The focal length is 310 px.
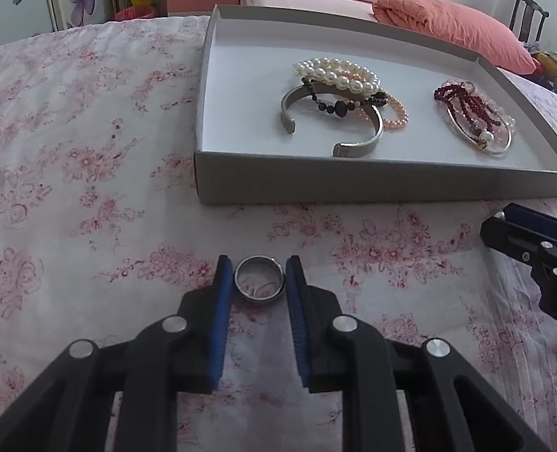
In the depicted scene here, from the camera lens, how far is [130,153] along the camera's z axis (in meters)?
0.160

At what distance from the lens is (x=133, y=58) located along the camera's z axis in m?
0.221

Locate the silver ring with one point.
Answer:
(259, 280)

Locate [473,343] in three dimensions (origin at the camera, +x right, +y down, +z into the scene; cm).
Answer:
(9.7, 6.1, 12.4)

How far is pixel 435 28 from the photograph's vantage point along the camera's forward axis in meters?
0.863

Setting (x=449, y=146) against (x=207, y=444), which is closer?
(x=207, y=444)

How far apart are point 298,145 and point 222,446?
16.0 centimetres

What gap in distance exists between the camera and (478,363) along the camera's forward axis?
118 millimetres

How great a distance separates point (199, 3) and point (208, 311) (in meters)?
1.900

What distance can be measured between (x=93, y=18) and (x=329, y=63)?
1.798 meters

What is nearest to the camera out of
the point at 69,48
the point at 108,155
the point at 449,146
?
the point at 108,155

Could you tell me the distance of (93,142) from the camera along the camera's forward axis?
6.35 inches

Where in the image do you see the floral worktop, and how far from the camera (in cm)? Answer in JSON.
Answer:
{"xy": [34, 189], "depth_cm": 13.6}

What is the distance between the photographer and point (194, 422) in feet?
0.313

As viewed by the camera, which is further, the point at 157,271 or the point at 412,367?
the point at 157,271

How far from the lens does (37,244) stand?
0.119 m

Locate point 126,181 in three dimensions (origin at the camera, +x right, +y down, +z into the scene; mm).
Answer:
(-80, -22, 149)

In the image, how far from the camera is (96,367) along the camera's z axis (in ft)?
0.207

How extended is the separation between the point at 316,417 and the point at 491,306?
0.362 ft
